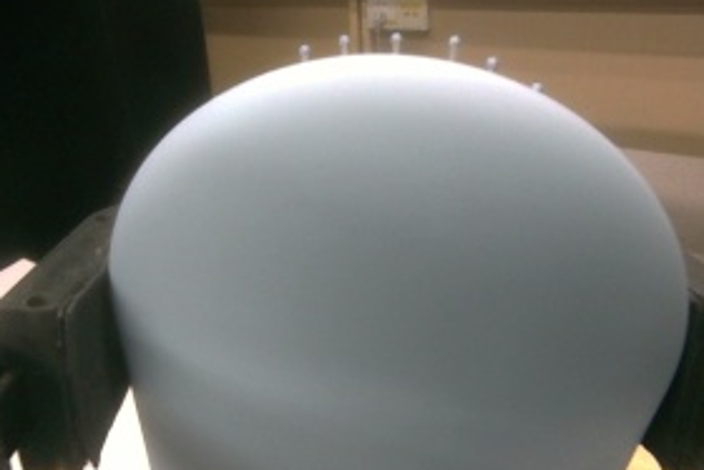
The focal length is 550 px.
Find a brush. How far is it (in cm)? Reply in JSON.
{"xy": [401, 272], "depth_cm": 6.5}
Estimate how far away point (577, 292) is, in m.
0.065
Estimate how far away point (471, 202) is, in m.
0.065
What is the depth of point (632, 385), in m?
0.070
